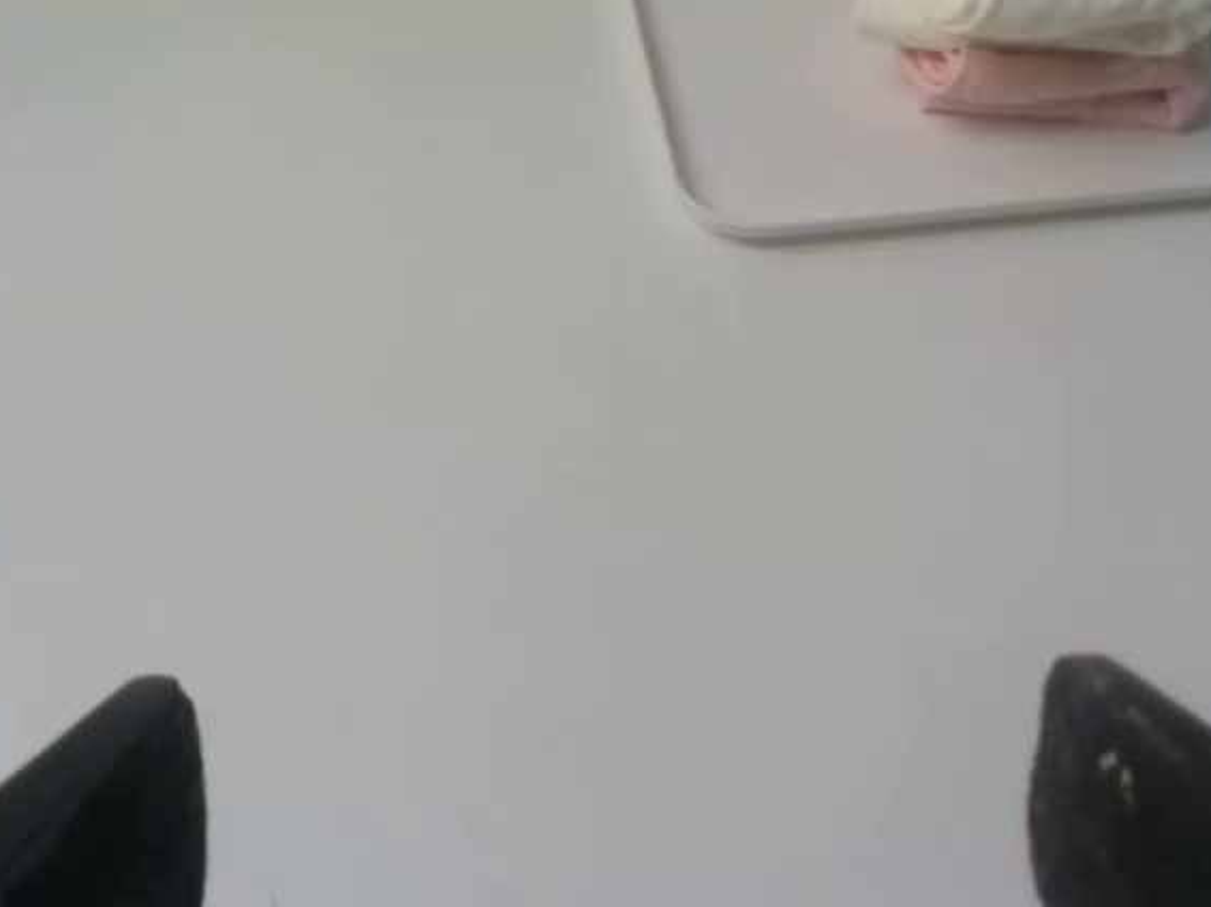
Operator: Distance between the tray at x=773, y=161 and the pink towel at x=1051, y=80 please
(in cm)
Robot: ~11.9 cm
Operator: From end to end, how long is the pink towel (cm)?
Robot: ~12.3 cm
